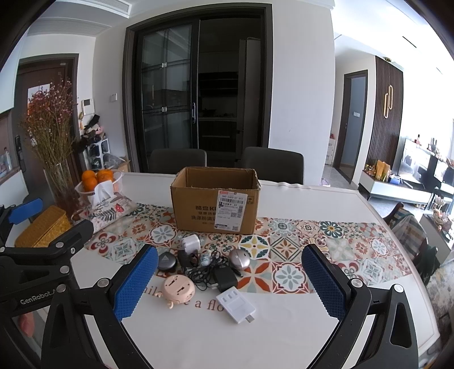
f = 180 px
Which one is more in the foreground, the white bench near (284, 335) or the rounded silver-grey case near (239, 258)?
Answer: white bench
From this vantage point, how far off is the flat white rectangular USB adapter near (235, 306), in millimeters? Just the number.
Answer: 301
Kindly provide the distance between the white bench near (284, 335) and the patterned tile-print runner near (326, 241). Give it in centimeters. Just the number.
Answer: 32.9
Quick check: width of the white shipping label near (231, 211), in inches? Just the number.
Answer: 2.9
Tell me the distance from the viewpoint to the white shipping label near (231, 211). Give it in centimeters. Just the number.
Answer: 47.1
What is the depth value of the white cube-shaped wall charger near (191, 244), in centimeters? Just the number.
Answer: 42.3
